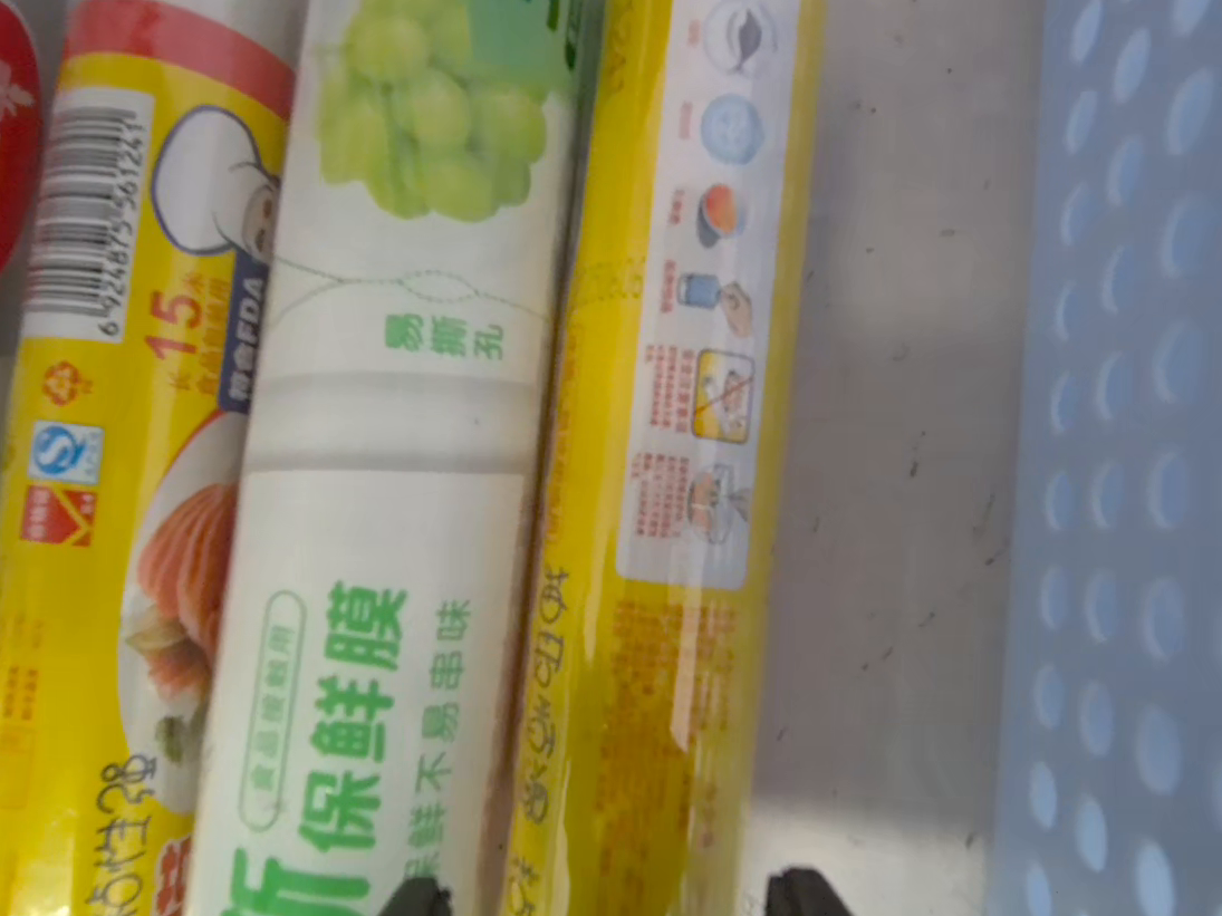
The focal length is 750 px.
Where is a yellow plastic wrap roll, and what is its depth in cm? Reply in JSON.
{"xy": [642, 676], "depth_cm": 10.8}
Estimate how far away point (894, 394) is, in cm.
14.3
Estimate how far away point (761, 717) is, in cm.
14.5
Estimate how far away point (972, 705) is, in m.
0.14
